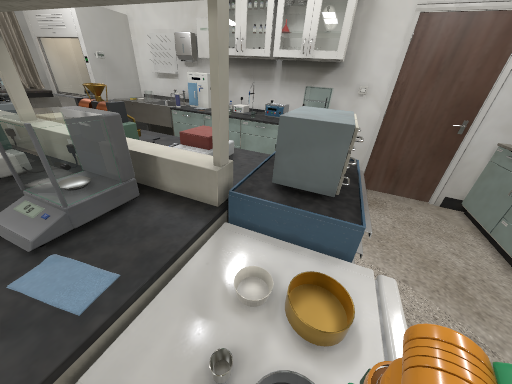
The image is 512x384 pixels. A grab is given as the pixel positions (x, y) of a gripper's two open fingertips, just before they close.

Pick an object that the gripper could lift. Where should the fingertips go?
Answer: [[252, 316], [254, 296]]

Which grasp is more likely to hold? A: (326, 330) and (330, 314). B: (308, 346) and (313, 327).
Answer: B

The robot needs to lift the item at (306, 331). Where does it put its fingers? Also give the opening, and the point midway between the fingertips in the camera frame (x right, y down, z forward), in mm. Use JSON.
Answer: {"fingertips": [[310, 349], [317, 327]], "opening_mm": 50, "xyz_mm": [121, 302, 421]}

